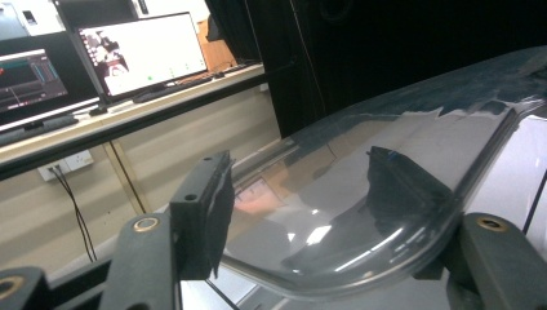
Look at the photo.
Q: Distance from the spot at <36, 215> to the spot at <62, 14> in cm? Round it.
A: 346
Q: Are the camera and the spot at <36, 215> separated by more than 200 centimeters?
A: nope
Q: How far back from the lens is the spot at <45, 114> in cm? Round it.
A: 130
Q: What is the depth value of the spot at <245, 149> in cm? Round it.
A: 172
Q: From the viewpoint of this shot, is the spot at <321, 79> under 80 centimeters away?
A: nope
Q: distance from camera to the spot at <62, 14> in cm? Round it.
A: 337
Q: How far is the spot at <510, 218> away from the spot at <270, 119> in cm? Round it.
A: 162
